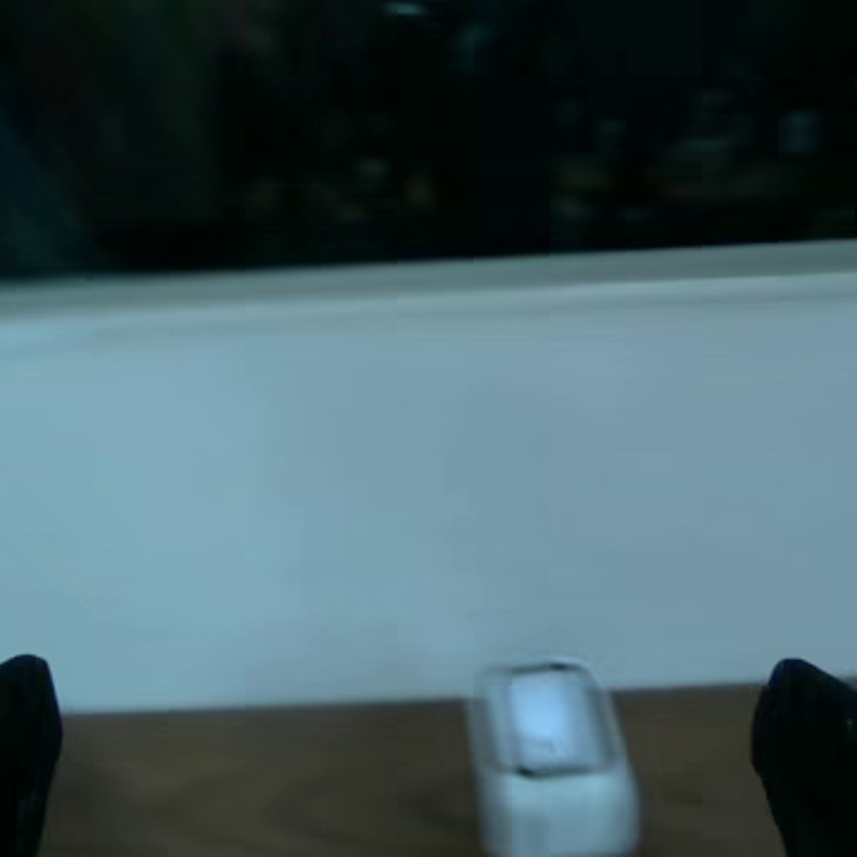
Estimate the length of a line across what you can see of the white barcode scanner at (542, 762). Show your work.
True size ≈ 10.6 cm
Opposite edges: (477, 770), (626, 753)
Size in the image = √((626 - 477)² + (770 - 753)²) = 150 px
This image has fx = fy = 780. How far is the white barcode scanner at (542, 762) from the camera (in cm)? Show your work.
Distance = focal length × true size / size in the image = 780 × 10.6 / 150 = 55.1 cm
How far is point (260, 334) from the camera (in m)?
0.528
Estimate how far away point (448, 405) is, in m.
0.552
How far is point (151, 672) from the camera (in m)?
0.670
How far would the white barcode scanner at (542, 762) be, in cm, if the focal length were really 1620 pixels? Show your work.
Distance = focal length × true size / size in the image = 1620 × 10.6 / 150 = 114.5 cm
